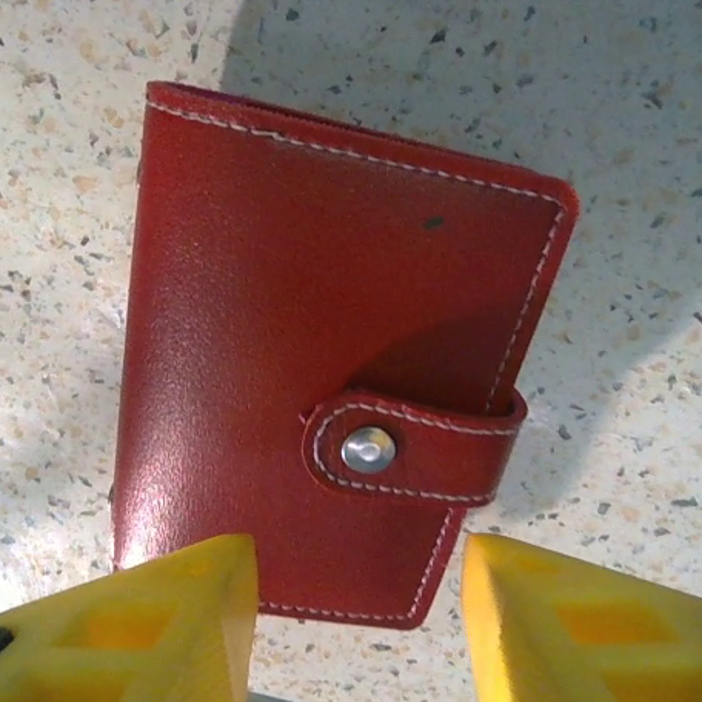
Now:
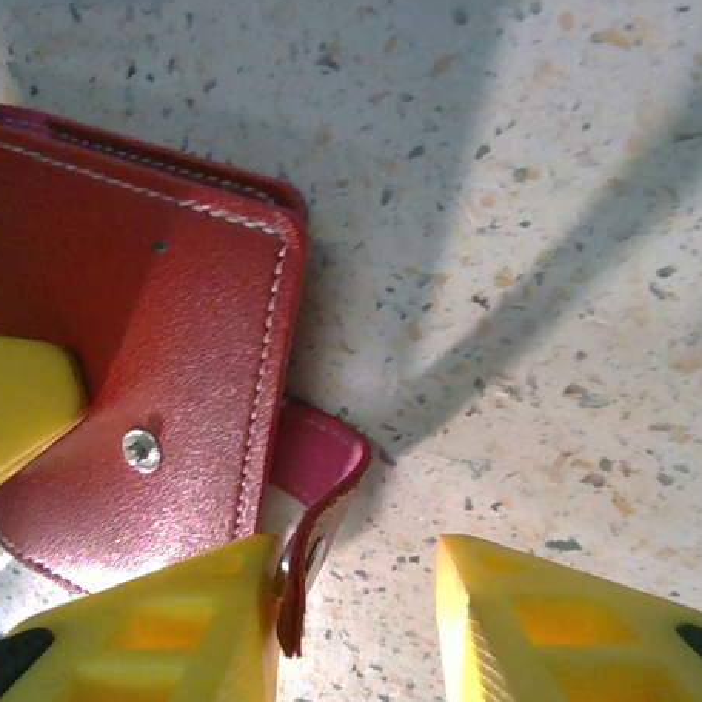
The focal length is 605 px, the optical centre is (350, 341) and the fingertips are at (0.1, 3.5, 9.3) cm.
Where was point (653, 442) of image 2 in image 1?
out of view
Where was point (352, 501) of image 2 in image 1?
[511, 467]
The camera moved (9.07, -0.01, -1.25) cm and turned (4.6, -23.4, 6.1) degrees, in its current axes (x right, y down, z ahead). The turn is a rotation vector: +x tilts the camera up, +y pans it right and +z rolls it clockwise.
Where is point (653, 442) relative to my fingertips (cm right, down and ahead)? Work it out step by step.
Match in image 1: out of view, so can't triangulate
Estimated depth ≈ 9.1 cm
Right of the camera = (x − centre x) × depth / focal length = (653 − 350) × 9.1 / 605 = 4.6 cm
Down from the camera = (y − centre y) × depth / focal length = (442 − 341) × 9.1 / 605 = 1.5 cm
Offset = (right, down, depth) − fingertips = (4.6, 1.5, 9.1) − (0.1, 3.5, 9.3) = (4.5, -2.0, -0.2) cm
Between the fingers? maybe
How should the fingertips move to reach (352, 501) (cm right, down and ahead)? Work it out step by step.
Match in image 1: (511, 467)
Lens distortion: small
With the camera's turn undone = (511, 467) rotated by (-4.6, 23.4, -6.1) degrees = (856, 518)
Disparity in x = 856 − 352 = 504 px
Pixels from centre = 856 − 350 = 506 px
Depth = (focal length × move right − pixels from centre × move ahead) / disparity = (605 × 9.07 − 506 × (-1.25)) / 504 = (5487.35 − (-632.5)) / 504 = 6119.85 / 504 = 12.1 cm
Right of the camera = (x − centre x) × depth / focal length = (352 − 350) × 12.1 / 605 = 0.0 cm
Down from the camera = (y − centre y) × depth / focal length = (501 − 341) × 12.1 / 605 = 3.2 cm
Offset = (right, down, depth) − fingertips = (0.0, 3.2, 12.1) − (0.1, 3.5, 9.3) = (-0.1, -0.3, 2.8) cm
Between the fingers? no
